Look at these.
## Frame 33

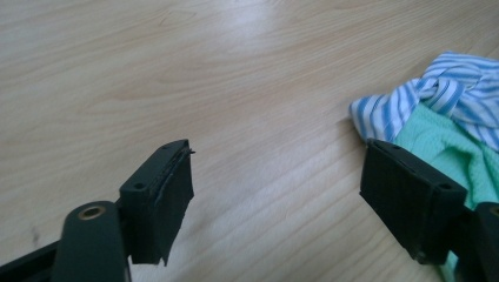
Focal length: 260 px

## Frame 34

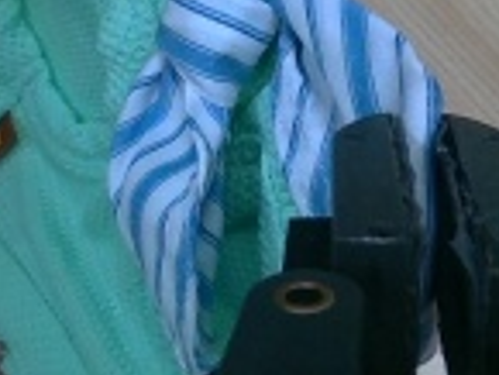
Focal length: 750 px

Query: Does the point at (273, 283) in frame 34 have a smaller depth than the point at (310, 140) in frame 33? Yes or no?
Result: Yes.
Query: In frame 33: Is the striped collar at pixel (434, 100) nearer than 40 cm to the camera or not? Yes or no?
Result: Yes.
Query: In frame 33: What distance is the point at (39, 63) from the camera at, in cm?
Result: About 17.5 cm.
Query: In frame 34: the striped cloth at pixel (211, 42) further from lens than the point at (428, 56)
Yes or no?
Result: No.
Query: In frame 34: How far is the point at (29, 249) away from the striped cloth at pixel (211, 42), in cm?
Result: About 13.7 cm.
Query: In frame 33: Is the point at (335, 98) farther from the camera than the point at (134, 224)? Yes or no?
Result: Yes.
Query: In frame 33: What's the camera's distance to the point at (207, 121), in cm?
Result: About 16.6 cm.
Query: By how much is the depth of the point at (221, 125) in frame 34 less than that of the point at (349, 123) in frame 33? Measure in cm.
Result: 6.6 cm.
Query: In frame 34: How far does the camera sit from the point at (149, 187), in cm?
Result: About 10.8 cm.
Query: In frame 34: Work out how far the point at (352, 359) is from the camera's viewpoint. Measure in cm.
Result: About 6.1 cm.
